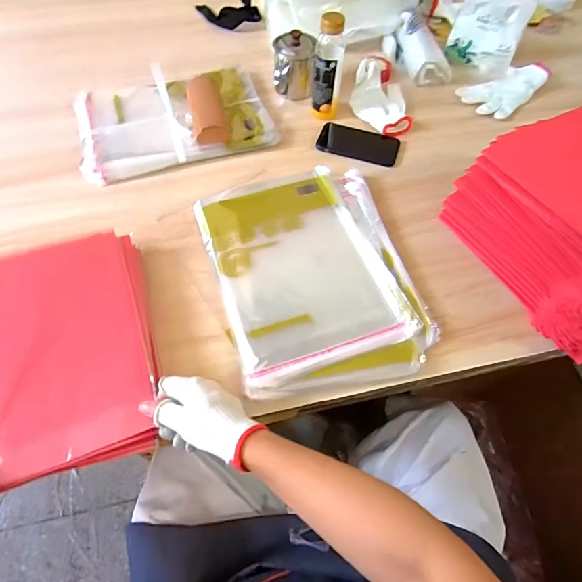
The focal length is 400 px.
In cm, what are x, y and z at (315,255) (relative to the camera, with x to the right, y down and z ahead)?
(3.7, -5.4, 61.1)

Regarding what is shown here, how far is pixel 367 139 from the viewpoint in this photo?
2.571ft

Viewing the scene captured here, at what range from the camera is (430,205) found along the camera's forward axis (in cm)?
68.9

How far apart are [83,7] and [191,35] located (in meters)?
0.24

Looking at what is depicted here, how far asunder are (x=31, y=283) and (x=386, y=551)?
0.49 meters

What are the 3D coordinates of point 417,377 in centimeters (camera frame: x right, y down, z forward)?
(16.9, 11.7, 53.8)

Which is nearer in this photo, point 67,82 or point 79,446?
point 79,446

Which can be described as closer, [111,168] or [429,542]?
[429,542]

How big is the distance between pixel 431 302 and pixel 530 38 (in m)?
0.77

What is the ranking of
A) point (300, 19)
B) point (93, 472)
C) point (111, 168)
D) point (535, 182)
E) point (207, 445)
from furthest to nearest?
point (93, 472) → point (300, 19) → point (111, 168) → point (535, 182) → point (207, 445)

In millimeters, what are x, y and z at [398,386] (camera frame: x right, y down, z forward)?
(145, 129, 542)

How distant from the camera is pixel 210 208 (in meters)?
0.66

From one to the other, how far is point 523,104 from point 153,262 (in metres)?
0.77

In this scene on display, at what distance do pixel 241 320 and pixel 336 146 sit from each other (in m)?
0.45

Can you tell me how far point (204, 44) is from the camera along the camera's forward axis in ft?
3.08

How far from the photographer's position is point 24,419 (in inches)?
17.71

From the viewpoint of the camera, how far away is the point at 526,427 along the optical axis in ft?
3.67

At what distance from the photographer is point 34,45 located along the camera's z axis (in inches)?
33.90

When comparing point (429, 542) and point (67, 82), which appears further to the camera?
point (67, 82)

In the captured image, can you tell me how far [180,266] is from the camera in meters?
0.60

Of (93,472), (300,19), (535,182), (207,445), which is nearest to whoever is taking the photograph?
(207,445)

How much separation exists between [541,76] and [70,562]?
1.62 meters

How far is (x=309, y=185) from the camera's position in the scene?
2.234 feet
